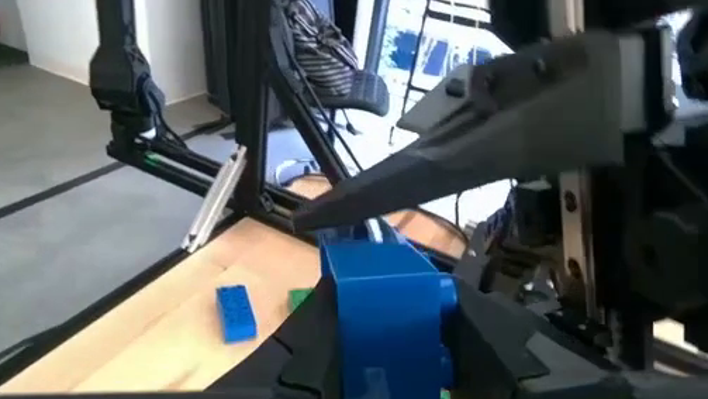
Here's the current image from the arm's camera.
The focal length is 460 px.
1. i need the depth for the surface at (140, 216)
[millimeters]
1948 mm, roughly.
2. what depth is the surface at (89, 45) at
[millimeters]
2939 mm.
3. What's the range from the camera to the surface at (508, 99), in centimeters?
13 cm, roughly.
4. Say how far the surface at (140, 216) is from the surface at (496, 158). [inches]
Looks like 81 in.
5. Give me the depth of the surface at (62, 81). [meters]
Approximately 3.12 m.
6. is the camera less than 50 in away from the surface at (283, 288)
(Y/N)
Y
